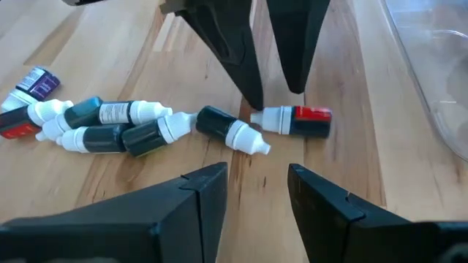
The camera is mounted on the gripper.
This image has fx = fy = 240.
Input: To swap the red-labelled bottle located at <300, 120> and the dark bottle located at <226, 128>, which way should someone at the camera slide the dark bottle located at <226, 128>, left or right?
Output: right
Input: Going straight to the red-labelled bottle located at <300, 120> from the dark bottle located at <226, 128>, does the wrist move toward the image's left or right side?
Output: right
